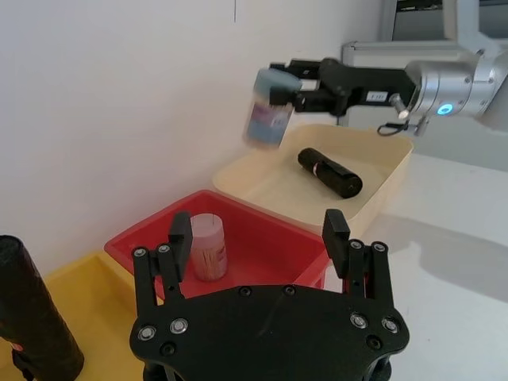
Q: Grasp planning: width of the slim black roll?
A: 49 millimeters
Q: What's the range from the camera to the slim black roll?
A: 612 millimeters
